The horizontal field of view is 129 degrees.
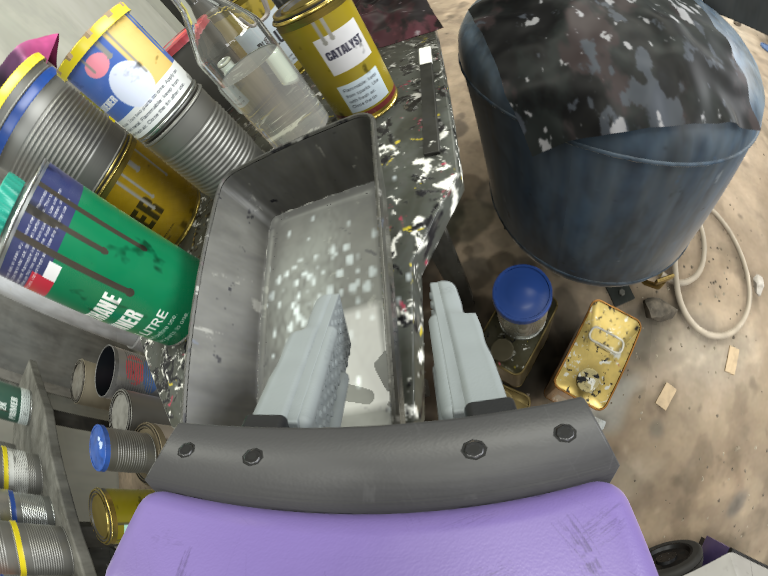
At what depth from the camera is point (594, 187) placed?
0.335m

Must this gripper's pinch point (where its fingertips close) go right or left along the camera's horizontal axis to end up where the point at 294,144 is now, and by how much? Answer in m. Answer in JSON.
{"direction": "left", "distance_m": 0.060}

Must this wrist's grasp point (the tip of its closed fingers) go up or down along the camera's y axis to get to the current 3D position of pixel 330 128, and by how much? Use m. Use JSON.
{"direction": "up", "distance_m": 0.112}

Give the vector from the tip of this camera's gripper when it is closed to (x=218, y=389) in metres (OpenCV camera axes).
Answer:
(-0.098, 0.047, 0.024)

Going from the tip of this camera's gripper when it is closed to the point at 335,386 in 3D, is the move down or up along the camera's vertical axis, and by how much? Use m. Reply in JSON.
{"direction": "down", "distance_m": 0.024}

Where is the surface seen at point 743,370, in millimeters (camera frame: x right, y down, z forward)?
(856, 196, 472)

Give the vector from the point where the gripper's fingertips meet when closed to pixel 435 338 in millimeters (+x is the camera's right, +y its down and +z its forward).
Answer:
(14, 4, -45)

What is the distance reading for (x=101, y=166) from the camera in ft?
0.698

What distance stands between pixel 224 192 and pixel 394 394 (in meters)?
0.190

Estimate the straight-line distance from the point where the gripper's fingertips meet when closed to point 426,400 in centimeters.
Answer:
67.3

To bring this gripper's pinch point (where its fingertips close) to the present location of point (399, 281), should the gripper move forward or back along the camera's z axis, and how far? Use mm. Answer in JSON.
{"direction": "forward", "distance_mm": 45}

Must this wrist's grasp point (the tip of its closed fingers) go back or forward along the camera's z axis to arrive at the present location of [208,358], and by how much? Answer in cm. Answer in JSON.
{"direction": "forward", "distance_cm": 2.5}

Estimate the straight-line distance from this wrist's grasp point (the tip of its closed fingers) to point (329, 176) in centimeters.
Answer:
12.1

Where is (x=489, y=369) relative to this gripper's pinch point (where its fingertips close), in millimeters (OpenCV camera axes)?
(27, 10, -65)

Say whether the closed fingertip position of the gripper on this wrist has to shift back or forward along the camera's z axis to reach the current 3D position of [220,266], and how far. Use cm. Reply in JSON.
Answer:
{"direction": "forward", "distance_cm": 5.1}

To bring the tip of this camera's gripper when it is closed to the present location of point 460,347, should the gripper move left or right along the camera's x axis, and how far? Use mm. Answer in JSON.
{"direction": "right", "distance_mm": 21}

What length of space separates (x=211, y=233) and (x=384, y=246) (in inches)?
5.12

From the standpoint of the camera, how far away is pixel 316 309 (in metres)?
0.137

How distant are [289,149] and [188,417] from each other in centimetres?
17.5

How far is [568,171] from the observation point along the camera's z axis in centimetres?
34.1
